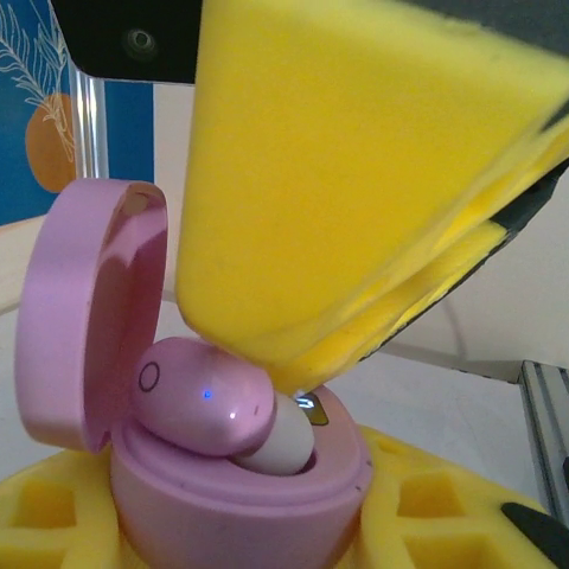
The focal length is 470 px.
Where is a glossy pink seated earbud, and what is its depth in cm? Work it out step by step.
Location: (208, 402)
Edges: (137, 367), (311, 452)
Size in the image = √((311 - 137)² + (452 - 367)²) = 194 px
Real size ≈ 2.6 cm
Distance from the camera = focal length × real size / size in the image = 470 × 2.6 / 194 = 6.3 cm
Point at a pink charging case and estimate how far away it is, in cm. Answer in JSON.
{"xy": [192, 510], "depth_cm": 5.3}
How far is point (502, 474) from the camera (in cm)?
43.6
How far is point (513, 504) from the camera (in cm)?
6.1
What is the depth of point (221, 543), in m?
0.05
